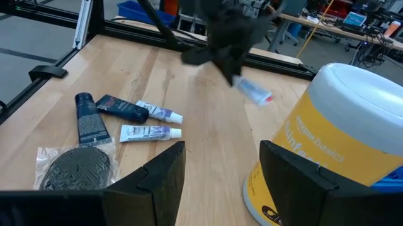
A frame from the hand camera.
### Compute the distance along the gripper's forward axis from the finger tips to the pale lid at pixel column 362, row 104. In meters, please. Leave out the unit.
0.056

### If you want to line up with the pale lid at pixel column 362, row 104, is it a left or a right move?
right

